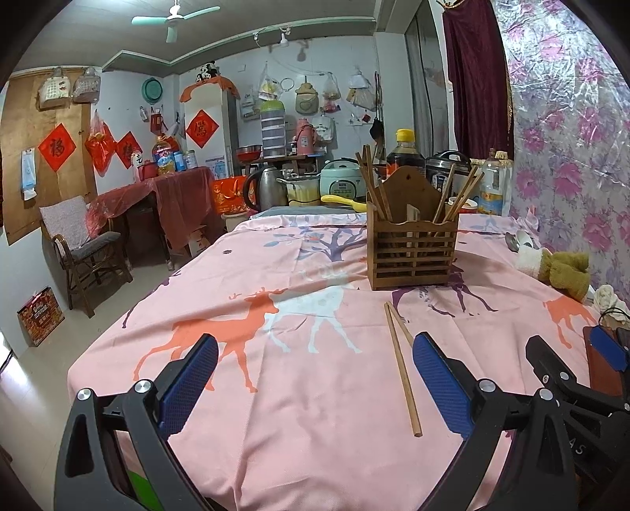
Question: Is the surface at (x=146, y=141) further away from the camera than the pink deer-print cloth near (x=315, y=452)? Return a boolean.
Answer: True

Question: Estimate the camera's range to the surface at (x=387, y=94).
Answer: Around 74.1 in.

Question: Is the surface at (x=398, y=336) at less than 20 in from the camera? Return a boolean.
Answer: True

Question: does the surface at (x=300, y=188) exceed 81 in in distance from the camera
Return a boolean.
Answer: False

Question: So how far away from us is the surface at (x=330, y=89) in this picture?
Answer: About 81.6 in.

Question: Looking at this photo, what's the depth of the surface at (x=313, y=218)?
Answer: Roughly 28.6 in from the viewpoint.

